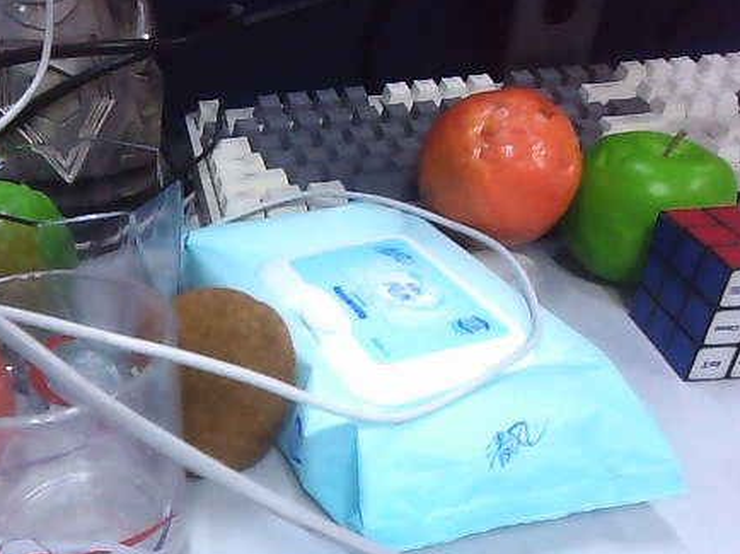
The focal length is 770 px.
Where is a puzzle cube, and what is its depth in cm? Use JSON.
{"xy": [718, 292], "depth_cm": 32.0}
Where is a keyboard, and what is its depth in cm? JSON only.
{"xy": [328, 142], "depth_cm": 46.3}
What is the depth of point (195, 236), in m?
0.372
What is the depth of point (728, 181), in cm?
37.5
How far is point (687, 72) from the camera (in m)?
0.525
